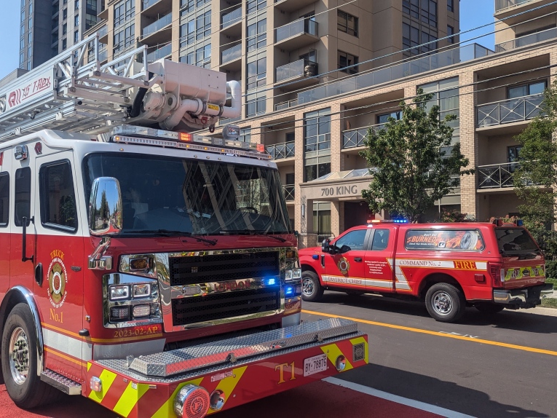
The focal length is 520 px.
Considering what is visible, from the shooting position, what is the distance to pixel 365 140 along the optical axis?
64.7ft

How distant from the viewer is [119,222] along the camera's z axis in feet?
12.7

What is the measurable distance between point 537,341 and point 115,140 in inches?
288

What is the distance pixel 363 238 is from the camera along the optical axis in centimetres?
1165

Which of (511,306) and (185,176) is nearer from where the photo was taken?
(185,176)

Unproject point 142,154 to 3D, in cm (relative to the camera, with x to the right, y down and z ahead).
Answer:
(-119, -48, 456)

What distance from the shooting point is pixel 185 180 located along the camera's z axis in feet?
15.6

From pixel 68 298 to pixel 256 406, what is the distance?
7.06 feet

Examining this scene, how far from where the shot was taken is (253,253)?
4.82 m

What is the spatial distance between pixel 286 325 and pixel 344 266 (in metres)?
6.77

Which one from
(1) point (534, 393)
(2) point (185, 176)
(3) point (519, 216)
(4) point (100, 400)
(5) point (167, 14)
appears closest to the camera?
(4) point (100, 400)

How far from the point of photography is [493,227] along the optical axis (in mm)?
9625

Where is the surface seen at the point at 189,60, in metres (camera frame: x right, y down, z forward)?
(-7.06, -11.77, 41.38)

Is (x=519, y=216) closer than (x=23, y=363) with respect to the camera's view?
No

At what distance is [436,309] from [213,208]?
6.69m

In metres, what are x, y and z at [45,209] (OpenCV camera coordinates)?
(-2.13, 0.00, 4.75)

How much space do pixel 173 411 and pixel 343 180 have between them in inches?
955

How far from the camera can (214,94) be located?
5949 millimetres

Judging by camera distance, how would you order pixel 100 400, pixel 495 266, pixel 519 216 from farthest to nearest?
1. pixel 519 216
2. pixel 495 266
3. pixel 100 400

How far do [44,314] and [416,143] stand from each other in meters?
15.6

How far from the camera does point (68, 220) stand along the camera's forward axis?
4403 millimetres

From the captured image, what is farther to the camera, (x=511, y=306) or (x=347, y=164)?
(x=347, y=164)

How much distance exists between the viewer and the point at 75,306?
13.8 ft
